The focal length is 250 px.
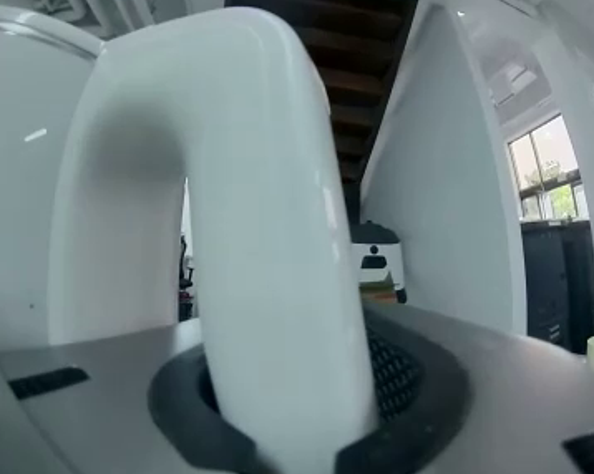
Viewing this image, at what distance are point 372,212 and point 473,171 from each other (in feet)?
4.17

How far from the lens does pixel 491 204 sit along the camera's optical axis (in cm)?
94.6

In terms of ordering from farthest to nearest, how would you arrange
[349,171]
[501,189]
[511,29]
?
[349,171], [511,29], [501,189]

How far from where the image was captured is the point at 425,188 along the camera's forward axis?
4.781 ft

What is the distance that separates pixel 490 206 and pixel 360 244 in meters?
0.76

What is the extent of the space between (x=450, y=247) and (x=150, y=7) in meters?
2.50

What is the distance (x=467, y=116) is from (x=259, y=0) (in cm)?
147.0

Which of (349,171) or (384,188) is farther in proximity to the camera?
(349,171)

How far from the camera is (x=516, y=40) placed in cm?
107.4

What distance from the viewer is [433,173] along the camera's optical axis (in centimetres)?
136.2

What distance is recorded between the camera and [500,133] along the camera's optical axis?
91.3 centimetres

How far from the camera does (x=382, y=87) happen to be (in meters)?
1.63

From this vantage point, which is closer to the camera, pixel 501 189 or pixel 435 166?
pixel 501 189

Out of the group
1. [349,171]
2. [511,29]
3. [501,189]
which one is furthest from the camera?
[349,171]

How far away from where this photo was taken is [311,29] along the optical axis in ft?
4.45

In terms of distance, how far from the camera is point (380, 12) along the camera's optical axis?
1.18m

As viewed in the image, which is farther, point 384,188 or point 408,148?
point 384,188

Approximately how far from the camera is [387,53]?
1.42 metres

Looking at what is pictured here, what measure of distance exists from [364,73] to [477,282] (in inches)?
64.47

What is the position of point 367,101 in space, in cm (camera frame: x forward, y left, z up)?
(175.7, -56.6, 106.9)

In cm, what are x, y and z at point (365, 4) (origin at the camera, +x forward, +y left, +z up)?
(116.2, -44.6, 151.5)

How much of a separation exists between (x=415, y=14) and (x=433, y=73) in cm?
45.4

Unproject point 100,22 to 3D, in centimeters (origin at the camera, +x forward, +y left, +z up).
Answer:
(110.7, 145.5, 141.0)
